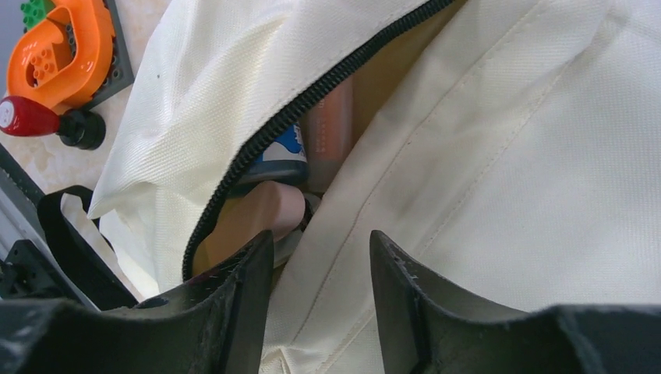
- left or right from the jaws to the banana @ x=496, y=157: Not in this picture
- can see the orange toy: Yep
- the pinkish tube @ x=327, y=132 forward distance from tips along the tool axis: 54 mm
